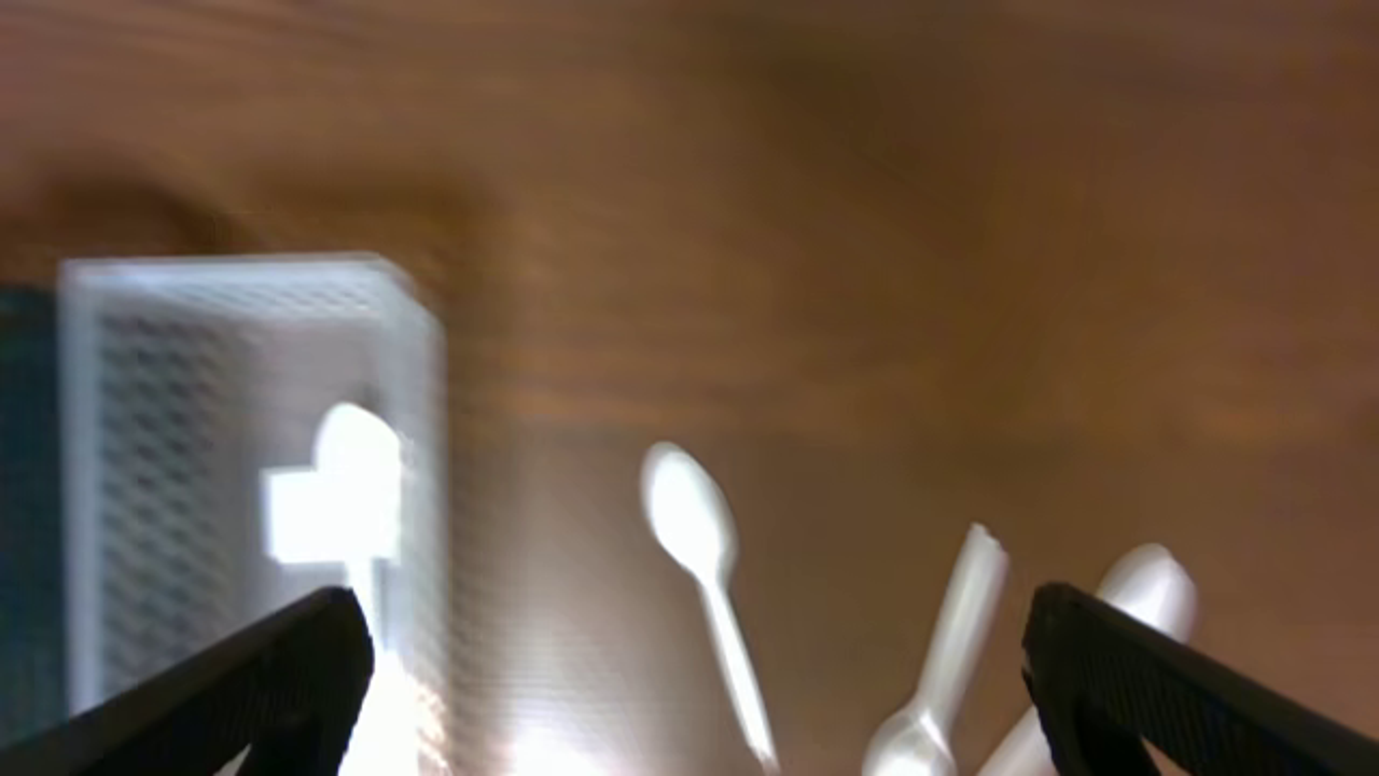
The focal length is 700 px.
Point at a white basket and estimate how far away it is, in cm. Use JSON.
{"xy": [218, 348], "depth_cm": 34.7}
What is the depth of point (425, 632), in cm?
35.9
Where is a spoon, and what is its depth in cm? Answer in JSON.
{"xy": [681, 496], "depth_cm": 37.0}
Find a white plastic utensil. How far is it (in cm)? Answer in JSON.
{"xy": [1147, 585], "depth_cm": 38.7}
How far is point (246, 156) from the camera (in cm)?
35.8
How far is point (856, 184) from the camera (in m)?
0.379
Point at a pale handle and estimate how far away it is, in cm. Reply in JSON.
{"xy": [979, 572], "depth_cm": 38.1}
